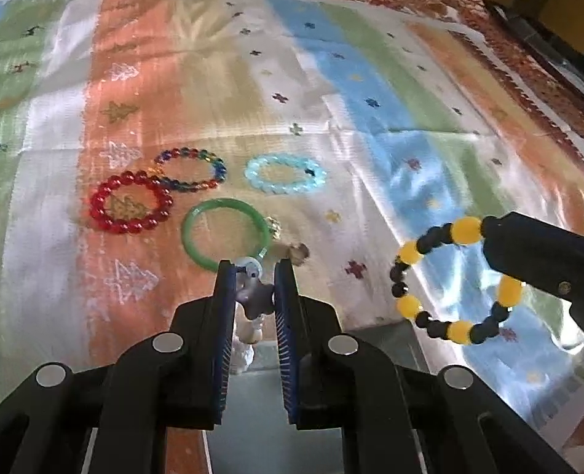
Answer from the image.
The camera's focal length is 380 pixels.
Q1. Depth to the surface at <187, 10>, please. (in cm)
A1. The estimated depth of the surface at <187, 10> from the camera is 51.7 centimetres.

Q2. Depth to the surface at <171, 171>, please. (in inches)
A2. The surface at <171, 171> sits 13.5 inches from the camera.

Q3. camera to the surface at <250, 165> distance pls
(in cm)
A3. Looking through the camera, the surface at <250, 165> is about 37.1 centimetres away.

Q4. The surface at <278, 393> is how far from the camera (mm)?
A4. The depth of the surface at <278, 393> is 259 millimetres.

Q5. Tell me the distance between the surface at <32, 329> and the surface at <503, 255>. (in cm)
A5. Measured point to point, the surface at <32, 329> and the surface at <503, 255> are 28.7 centimetres apart.

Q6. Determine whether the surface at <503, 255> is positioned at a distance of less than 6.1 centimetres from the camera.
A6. No

